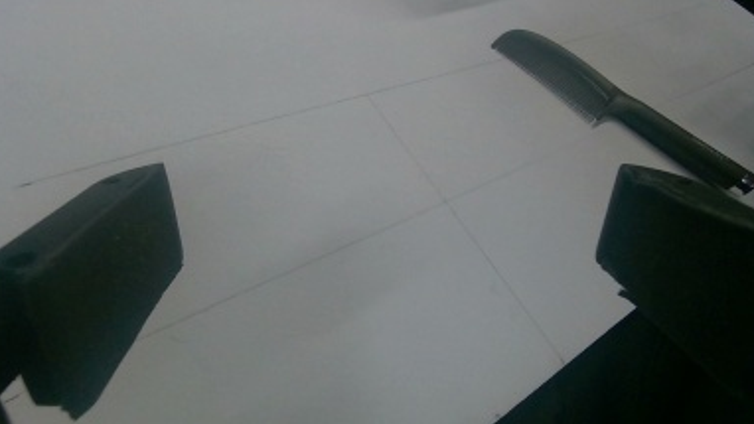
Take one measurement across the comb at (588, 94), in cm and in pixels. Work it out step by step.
Actual size ≈ 20.6 cm
Opposite edges: (502, 37), (729, 187)
Apparent size = sqrt((729 - 502)^2 + (187 - 37)^2) = 272 px
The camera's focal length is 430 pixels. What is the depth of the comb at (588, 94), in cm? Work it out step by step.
Distance = focal length * actual size / apparent size = 430 * 20.6 / 272 = 32.6 cm
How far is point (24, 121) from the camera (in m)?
0.215
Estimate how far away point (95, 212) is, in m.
0.066
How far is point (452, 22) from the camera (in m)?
0.358
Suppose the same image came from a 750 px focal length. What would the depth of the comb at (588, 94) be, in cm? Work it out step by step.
Distance = focal length * actual size / apparent size = 750 * 20.6 / 272 = 56.8 cm
